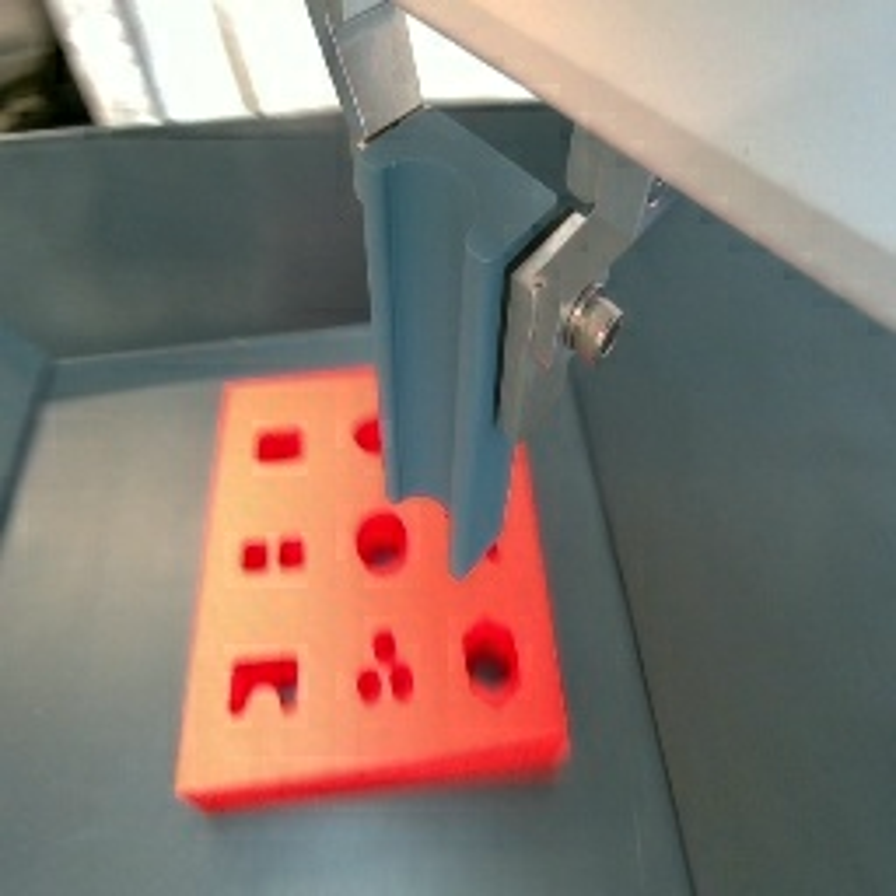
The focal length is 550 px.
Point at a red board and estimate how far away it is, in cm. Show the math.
Location: (337, 649)
Edge pixels: (201, 599), (542, 561)
Apparent size = sqrt((542 - 201)^2 + (599 - 561)^2) = 343 px
Actual size: about 22.9 cm
Distance = focal length * actual size / apparent size = 550 * 22.9 / 343 = 36.7 cm
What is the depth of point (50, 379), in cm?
50.8
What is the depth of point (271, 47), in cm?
46.8
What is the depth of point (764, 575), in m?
0.338
